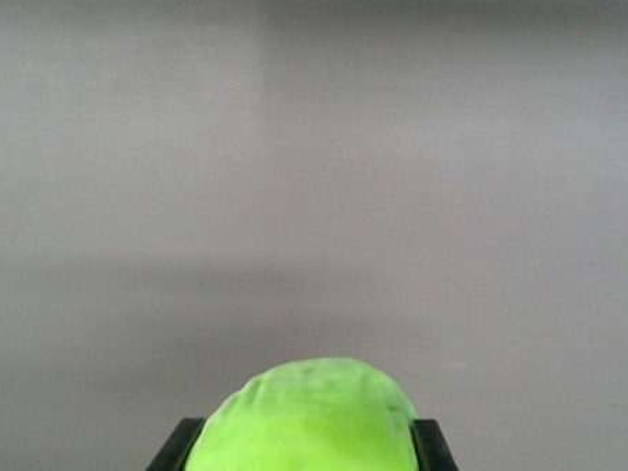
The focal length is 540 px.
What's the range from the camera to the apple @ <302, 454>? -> 0.118 m
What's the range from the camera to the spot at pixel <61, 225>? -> 0.546 m
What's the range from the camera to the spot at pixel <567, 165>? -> 0.472 m
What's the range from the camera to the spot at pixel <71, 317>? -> 0.562 m
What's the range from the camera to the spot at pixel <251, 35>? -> 0.491 m
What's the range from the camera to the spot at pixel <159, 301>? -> 0.546 m
